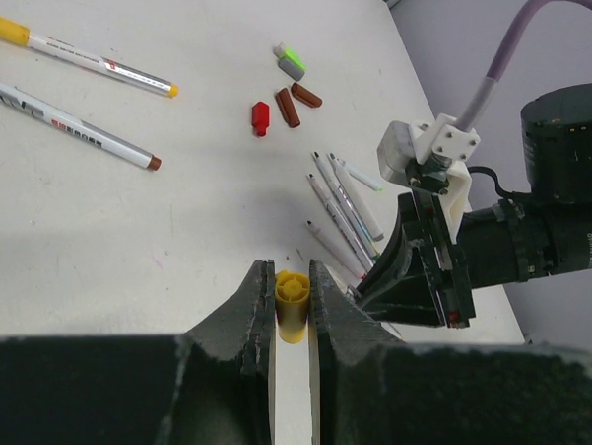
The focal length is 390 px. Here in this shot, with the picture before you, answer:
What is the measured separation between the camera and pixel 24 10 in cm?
24.6

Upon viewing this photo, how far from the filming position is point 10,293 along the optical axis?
0.624 ft

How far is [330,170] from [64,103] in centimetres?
26.2

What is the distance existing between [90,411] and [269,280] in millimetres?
90

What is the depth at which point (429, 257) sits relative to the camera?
261mm

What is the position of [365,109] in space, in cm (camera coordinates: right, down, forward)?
(9.8, -15.9, 54.3)

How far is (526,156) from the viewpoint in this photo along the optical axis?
0.801ft

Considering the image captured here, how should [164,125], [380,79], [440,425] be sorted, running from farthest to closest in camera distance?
1. [380,79]
2. [164,125]
3. [440,425]

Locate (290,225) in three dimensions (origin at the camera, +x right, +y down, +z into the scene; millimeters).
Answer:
(-5, 3, 350)

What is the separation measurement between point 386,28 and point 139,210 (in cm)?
66.1

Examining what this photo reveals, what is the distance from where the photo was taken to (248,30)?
412 mm

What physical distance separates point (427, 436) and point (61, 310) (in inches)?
8.70

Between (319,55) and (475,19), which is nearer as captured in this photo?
(319,55)

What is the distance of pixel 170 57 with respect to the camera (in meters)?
0.320

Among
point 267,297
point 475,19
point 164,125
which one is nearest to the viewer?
point 267,297

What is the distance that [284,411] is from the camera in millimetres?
277

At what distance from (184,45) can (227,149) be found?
10.1 centimetres

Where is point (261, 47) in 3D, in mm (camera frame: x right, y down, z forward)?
(-37, -189, 417)

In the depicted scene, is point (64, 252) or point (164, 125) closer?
point (64, 252)

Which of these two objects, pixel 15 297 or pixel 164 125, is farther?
pixel 164 125

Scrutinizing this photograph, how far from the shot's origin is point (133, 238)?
0.244 metres

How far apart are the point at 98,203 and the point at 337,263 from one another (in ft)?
0.730

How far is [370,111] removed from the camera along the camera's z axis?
550 mm
